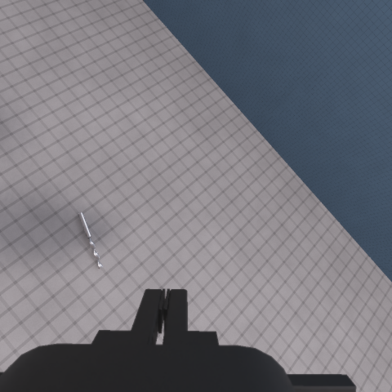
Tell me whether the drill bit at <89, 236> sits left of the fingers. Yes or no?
Yes.
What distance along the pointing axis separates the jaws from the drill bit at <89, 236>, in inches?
4.1 inches.
